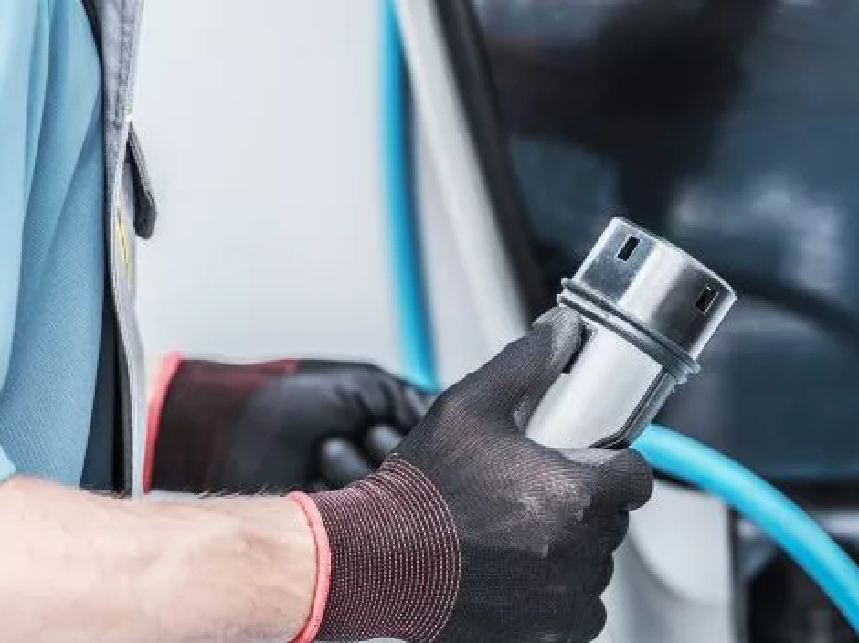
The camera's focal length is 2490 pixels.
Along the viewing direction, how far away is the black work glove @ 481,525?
115.7 cm
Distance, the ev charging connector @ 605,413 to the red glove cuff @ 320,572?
16.6 cm
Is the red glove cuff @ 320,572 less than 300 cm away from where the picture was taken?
Yes
